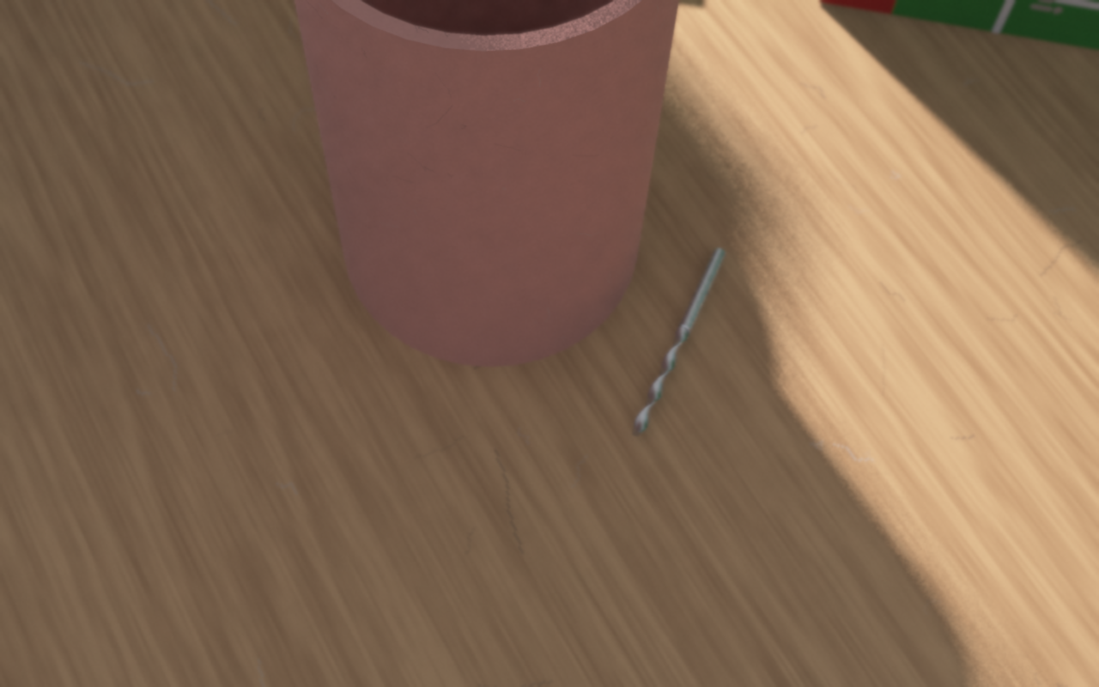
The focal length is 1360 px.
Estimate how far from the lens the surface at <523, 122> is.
22.0 cm
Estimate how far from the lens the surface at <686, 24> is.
34.2 cm
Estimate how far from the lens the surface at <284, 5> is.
34.1 cm
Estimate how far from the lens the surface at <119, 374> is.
29.1 cm
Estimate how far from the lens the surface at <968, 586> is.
27.4 cm
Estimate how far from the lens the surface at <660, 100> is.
25.1 cm
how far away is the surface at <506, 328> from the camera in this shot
28.0 cm
